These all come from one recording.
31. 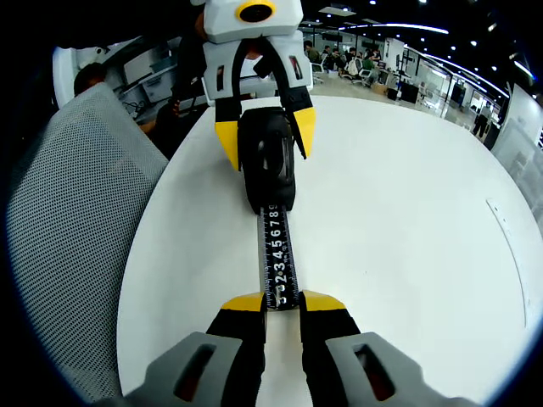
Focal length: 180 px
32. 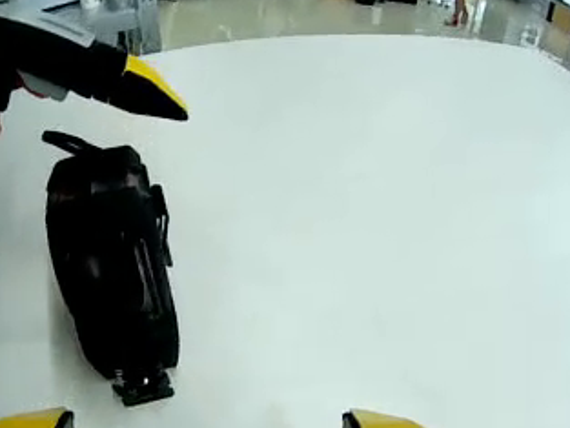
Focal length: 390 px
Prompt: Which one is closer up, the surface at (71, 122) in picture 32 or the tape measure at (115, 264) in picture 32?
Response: the tape measure at (115, 264) in picture 32

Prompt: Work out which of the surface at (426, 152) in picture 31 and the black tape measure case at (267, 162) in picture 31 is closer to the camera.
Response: the black tape measure case at (267, 162) in picture 31

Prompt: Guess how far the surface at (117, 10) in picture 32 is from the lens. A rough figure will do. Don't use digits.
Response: eighty-one centimetres

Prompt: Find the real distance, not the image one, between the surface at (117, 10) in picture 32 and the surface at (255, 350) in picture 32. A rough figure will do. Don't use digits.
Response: ninety-five centimetres

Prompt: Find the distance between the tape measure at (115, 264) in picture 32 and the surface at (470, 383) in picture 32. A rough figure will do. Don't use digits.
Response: eighteen centimetres

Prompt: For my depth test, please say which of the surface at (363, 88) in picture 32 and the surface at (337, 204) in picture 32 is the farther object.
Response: the surface at (363, 88) in picture 32

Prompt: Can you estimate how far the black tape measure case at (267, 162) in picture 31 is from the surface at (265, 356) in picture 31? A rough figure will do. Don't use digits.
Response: fifteen centimetres

